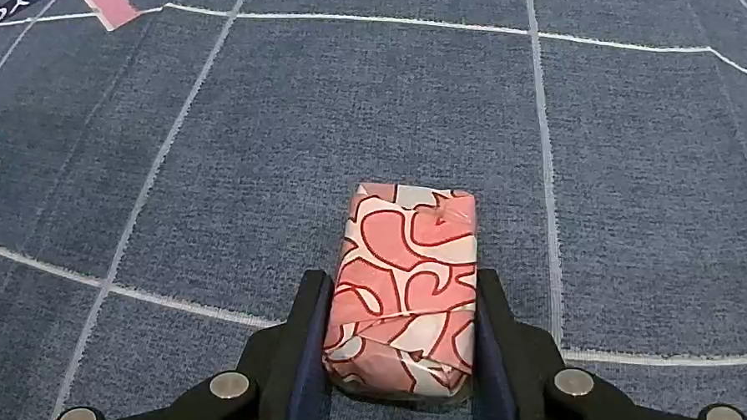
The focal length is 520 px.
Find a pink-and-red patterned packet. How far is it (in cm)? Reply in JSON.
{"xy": [402, 303], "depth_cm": 10.4}
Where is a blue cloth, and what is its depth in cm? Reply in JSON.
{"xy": [714, 228], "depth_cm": 13.9}
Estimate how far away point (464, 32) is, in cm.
19.7
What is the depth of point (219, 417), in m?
0.068
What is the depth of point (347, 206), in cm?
14.7
